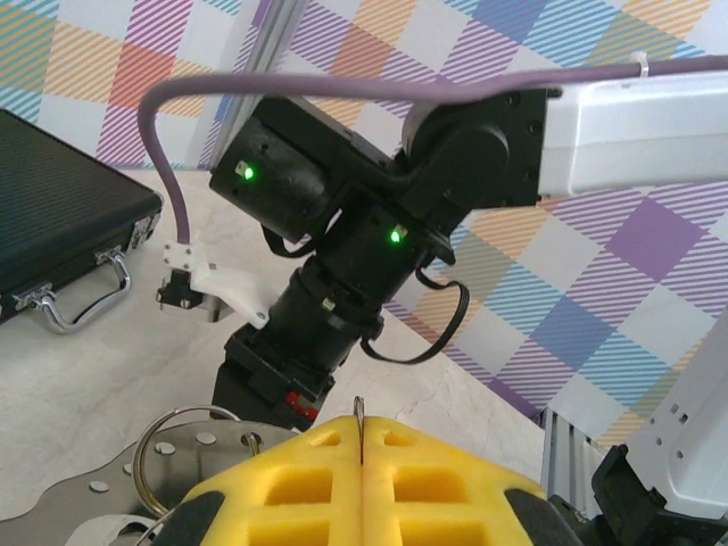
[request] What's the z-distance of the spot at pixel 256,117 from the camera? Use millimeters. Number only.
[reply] 224
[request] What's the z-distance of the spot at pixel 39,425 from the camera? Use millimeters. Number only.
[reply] 296
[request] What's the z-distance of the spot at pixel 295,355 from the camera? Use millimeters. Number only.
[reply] 265
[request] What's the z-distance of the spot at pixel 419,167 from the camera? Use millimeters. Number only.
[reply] 221
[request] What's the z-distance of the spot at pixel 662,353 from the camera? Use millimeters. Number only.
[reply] 639
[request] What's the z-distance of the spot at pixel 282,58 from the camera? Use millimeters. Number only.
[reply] 799
